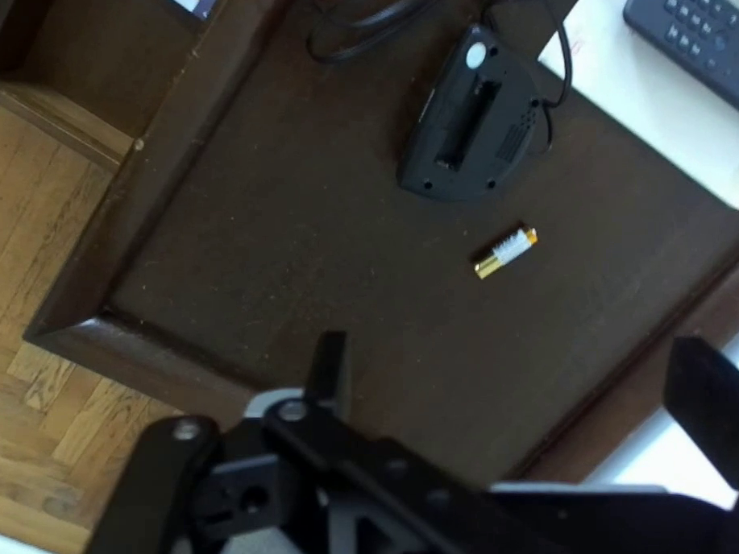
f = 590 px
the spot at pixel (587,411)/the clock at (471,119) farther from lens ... spot at pixel (587,411)
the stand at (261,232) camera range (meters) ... 0.405
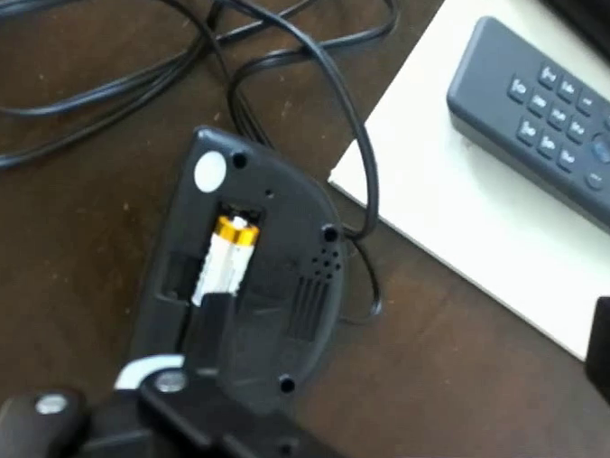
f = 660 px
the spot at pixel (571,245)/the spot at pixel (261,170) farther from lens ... spot at pixel (571,245)
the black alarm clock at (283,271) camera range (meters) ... 0.222
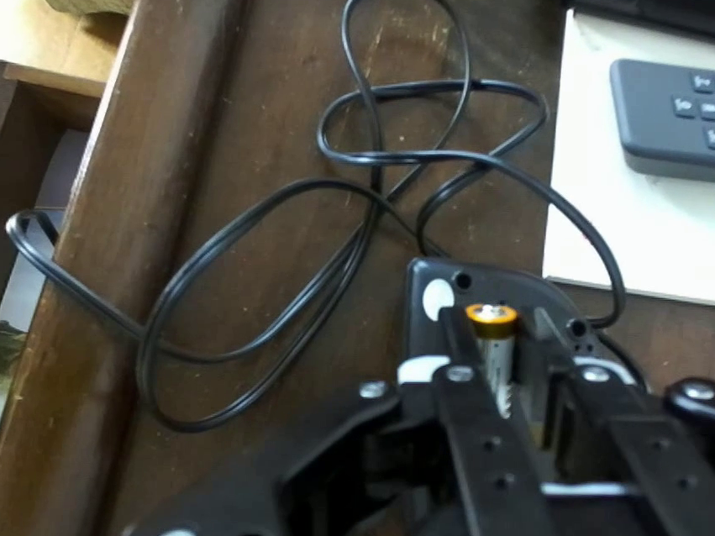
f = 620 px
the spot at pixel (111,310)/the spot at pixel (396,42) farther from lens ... spot at pixel (396,42)
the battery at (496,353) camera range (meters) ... 0.159
